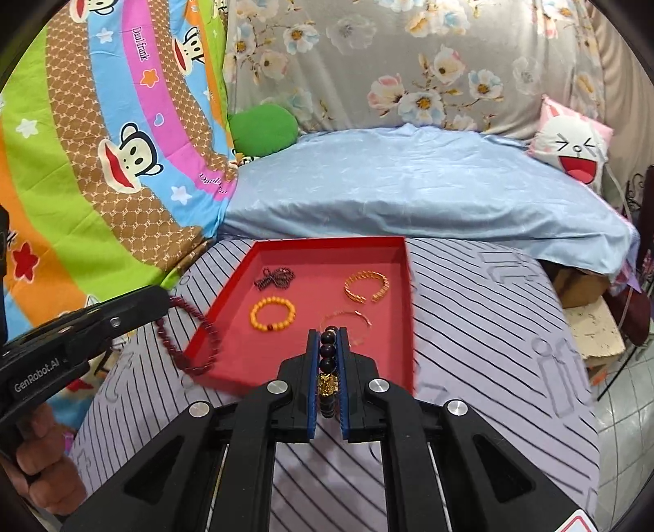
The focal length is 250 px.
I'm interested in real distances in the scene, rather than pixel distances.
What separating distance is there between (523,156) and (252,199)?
1024mm

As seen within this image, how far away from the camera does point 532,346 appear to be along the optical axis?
0.219m

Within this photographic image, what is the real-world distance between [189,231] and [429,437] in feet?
1.946

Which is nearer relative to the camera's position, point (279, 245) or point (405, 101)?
point (279, 245)

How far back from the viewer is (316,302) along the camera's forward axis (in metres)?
0.344

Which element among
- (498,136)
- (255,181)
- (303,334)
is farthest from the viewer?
(498,136)

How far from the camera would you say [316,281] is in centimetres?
37.8

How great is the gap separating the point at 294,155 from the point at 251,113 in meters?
0.375

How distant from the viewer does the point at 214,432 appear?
6.1cm

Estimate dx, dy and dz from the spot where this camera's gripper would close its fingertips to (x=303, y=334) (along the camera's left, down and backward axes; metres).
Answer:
(0.032, 0.035, -0.176)

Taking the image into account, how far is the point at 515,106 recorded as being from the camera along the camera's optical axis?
71.9 cm

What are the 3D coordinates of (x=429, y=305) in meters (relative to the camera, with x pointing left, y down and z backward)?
(-0.129, 0.038, -0.305)

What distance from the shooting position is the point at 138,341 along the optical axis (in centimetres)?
32.7

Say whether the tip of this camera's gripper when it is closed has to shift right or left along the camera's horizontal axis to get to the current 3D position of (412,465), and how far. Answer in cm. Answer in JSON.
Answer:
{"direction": "right", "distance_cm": 1.9}

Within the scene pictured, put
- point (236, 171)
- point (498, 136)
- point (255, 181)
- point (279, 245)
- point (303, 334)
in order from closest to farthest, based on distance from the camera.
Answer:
point (303, 334)
point (279, 245)
point (255, 181)
point (236, 171)
point (498, 136)

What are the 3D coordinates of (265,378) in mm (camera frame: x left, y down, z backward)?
(71, 116, -262)

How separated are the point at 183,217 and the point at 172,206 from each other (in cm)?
4.1

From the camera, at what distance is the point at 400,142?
0.878 metres

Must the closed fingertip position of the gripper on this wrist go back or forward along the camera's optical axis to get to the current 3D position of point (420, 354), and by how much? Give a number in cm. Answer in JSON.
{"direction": "forward", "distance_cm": 12.6}

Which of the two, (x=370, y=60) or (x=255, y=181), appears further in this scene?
(x=370, y=60)

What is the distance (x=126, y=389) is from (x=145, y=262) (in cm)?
28.1

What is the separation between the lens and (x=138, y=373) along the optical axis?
0.910ft

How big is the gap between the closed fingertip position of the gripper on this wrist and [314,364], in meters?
0.037

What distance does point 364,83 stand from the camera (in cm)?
90.3

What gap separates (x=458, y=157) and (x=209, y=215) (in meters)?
0.771

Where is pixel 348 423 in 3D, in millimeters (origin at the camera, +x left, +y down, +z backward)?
(-6, 45, -68)

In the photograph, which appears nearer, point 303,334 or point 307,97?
point 303,334
